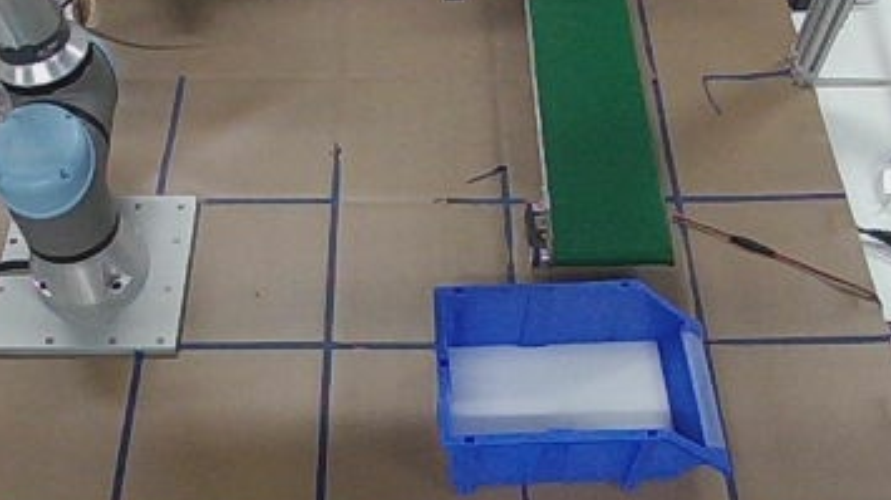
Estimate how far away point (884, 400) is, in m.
1.130
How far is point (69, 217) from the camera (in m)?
1.062
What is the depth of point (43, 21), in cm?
102.4
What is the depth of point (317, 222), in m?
1.279
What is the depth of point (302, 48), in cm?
145.4
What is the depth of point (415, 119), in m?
1.378
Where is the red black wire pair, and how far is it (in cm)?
(746, 244), 125.5 cm
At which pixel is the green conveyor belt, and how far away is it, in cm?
(601, 164), 123.6 cm
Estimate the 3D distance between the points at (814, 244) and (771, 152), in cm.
17.1
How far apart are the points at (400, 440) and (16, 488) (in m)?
0.454
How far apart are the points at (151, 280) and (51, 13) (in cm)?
33.6
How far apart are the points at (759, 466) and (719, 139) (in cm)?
52.6
